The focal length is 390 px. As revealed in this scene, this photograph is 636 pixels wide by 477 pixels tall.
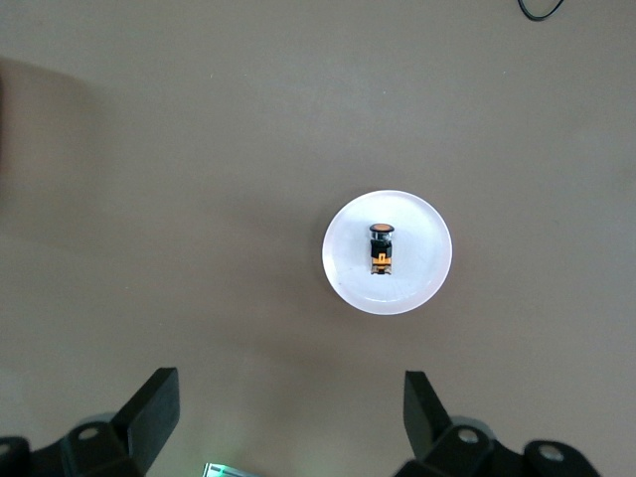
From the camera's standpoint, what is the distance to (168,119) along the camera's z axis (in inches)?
21.74

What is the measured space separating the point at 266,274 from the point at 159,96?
0.988 feet

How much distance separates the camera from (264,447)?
65.9cm

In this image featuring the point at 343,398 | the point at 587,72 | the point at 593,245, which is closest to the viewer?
the point at 587,72

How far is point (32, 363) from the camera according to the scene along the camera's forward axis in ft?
2.145

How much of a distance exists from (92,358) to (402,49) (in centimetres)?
68.6

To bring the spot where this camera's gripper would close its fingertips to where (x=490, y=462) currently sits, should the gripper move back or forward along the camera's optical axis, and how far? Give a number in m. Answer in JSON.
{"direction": "back", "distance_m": 0.066}

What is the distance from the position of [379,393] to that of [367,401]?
0.083ft

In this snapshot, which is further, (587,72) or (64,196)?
(64,196)

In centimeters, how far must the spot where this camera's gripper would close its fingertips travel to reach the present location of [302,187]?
42.0

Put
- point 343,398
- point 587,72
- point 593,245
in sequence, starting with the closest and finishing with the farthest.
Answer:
point 587,72 → point 593,245 → point 343,398

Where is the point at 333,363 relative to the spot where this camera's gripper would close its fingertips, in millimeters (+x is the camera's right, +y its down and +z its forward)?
(32, 138, 453)

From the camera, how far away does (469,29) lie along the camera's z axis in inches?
19.78

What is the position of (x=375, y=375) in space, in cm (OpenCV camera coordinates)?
(8.8, 21.7, 61.7)

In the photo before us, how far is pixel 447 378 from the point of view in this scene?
610 mm

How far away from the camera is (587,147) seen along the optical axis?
52.4 centimetres

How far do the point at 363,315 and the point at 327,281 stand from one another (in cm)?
7.8

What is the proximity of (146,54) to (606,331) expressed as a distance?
78.9cm

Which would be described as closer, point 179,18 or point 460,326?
point 179,18

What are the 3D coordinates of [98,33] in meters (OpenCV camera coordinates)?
(-0.310, -0.289, 0.533)

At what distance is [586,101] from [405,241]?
304mm

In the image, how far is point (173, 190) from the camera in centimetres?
57.4

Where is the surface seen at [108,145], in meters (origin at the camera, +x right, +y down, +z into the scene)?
(-0.314, -0.140, 0.566)

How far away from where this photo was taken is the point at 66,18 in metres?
0.531

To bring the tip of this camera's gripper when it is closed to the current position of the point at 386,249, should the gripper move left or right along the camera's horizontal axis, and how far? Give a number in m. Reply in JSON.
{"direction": "right", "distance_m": 0.102}

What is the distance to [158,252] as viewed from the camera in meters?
0.597
